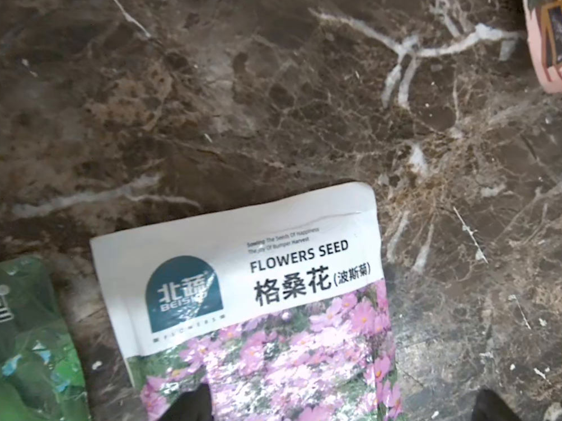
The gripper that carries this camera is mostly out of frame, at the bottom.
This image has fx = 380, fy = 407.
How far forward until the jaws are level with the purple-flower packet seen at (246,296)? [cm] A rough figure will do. 6
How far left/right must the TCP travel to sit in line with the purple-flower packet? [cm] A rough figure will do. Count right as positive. -4
